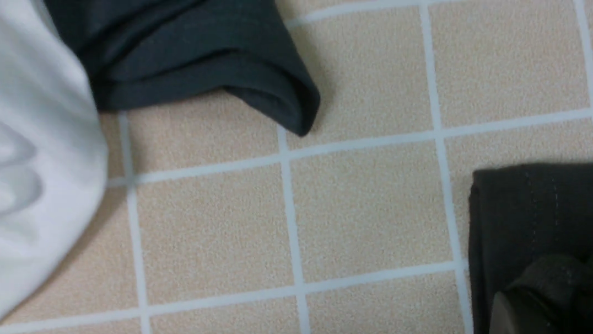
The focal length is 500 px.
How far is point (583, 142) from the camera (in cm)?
14.8
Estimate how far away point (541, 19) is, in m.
0.149
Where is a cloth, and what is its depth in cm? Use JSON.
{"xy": [163, 50], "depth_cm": 14.1}
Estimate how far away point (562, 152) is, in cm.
14.8
